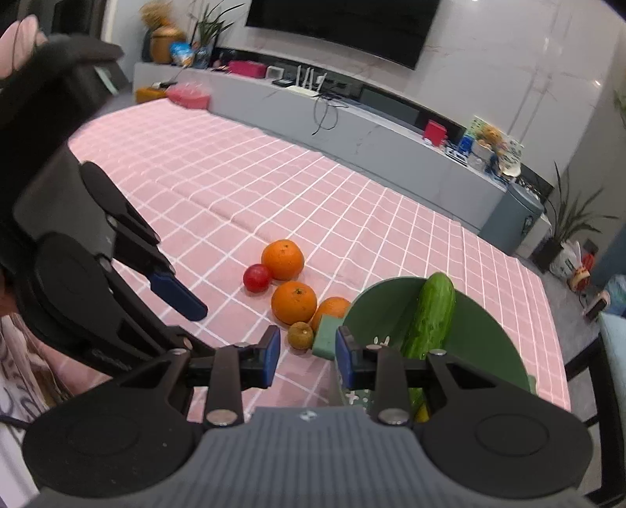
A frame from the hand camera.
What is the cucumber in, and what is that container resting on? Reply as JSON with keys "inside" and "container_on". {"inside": "green basket", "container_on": "pink checked tablecloth"}
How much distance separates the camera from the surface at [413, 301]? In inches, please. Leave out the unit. 10.3
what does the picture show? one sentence A gripper's view of a table with a pink checked cloth, with fruit next to a green basket that has a cucumber in it, in what looks like a living room.
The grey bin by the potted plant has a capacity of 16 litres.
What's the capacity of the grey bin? 16 litres
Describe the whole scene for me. A dark gripper reaches over a table covered with a pink and white checked cloth, where some oranges, a small red fruit and a small brownish round fruit sit beside a green basket holding a cucumber. Behind the table is a long, low marble-look unit with a router, plants and assorted items on it, below a wall-mounted TV. A grey bin and a potted plant stand on the right.
